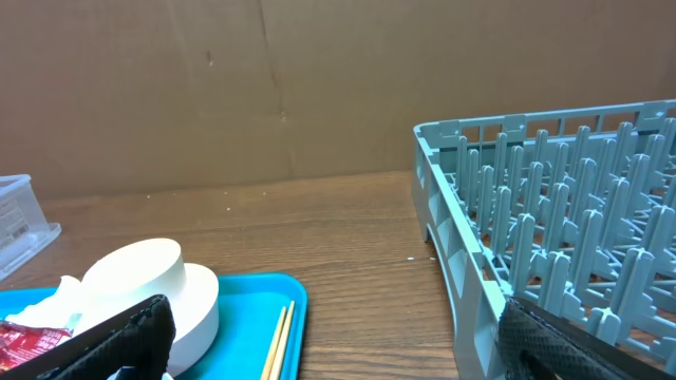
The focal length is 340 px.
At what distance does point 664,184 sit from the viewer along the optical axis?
0.43 meters

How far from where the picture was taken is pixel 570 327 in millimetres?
72

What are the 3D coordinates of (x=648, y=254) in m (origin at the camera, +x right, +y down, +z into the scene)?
(0.207, 0.044, 0.224)

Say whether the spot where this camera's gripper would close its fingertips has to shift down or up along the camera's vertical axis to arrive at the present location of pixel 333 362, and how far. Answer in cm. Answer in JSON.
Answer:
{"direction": "down", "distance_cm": 11.5}

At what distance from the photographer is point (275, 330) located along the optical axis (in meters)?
0.33

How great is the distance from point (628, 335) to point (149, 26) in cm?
69.7

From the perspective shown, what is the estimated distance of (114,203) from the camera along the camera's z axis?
657mm

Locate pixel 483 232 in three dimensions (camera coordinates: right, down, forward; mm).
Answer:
(180, 54, 414)

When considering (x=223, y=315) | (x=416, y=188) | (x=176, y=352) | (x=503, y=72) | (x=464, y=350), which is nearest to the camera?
(x=464, y=350)

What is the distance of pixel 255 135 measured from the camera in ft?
2.02

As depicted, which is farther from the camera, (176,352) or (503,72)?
(503,72)

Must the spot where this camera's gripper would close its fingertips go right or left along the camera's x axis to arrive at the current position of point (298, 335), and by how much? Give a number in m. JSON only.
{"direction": "left", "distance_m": 0.032}

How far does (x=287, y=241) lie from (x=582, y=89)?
0.53 meters

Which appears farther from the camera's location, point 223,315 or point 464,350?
point 223,315

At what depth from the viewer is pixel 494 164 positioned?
19.70 inches

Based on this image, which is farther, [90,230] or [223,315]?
[90,230]

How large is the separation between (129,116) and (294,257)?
1.383ft

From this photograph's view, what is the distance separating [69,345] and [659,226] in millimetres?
372

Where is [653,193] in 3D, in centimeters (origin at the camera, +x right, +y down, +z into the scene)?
(41.4, 0.7, 44.1)

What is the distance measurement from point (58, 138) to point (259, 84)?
0.40 meters

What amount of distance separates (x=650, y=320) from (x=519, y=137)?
0.887 ft

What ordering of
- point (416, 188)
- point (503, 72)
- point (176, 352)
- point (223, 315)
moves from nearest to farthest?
point (176, 352) < point (223, 315) < point (416, 188) < point (503, 72)

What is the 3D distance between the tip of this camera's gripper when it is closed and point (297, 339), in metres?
0.23

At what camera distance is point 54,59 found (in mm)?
572

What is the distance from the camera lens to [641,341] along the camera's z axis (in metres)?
0.27

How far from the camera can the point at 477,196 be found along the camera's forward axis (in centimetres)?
46.0

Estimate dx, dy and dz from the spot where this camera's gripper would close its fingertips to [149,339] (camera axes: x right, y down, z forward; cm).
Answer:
(-4.6, 0.2, -1.1)
